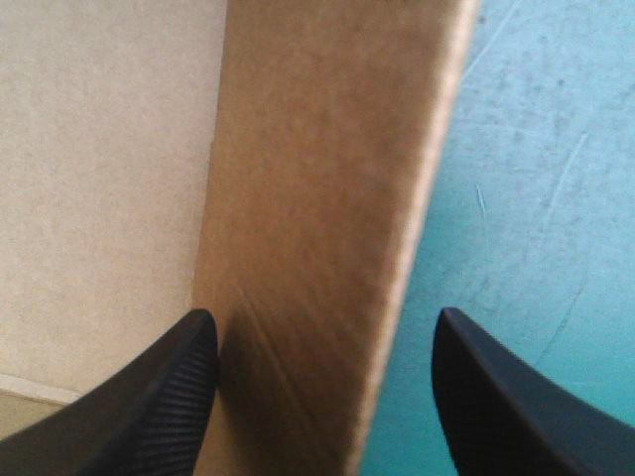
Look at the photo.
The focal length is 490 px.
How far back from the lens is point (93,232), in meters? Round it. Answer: 0.17 m
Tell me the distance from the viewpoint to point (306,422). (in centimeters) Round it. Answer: 9 cm
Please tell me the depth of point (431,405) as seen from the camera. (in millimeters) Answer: 185 mm
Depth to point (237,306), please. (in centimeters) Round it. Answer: 12 cm
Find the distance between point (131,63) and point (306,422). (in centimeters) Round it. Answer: 13 cm
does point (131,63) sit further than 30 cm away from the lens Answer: no
